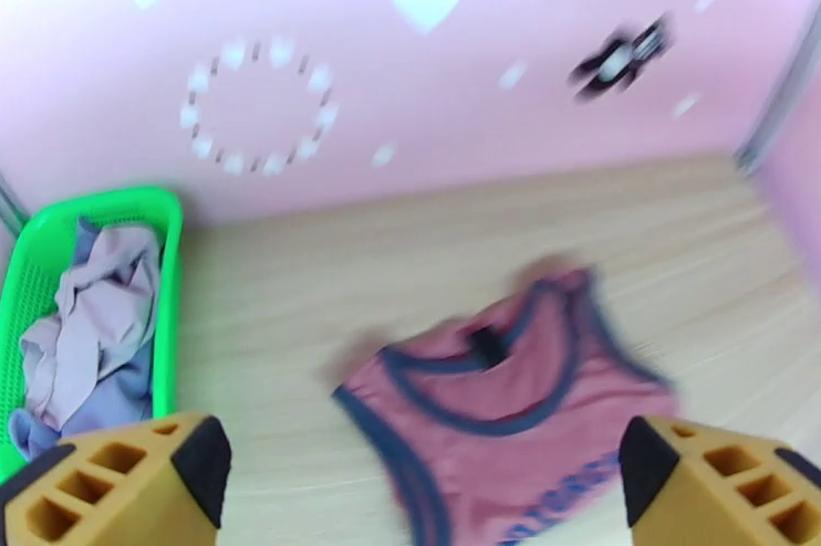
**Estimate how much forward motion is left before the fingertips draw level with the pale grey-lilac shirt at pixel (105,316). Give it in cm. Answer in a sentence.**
The pale grey-lilac shirt at pixel (105,316) lies ahead of the gripper tips, along the gripper axis, by 23.0 cm.

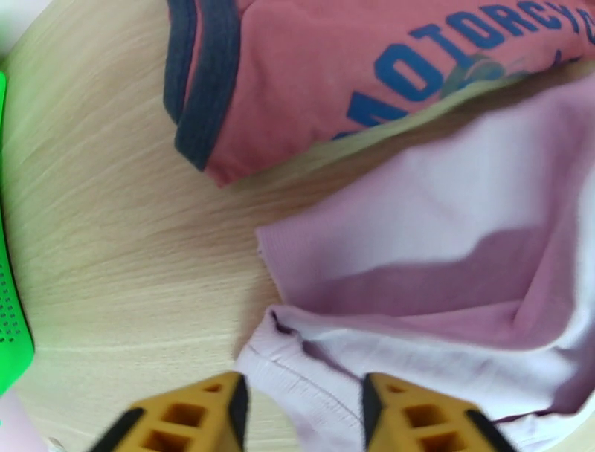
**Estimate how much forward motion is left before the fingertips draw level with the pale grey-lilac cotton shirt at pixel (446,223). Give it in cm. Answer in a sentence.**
The pale grey-lilac cotton shirt at pixel (446,223) lies ahead of the gripper tips, along the gripper axis, by 4.8 cm.

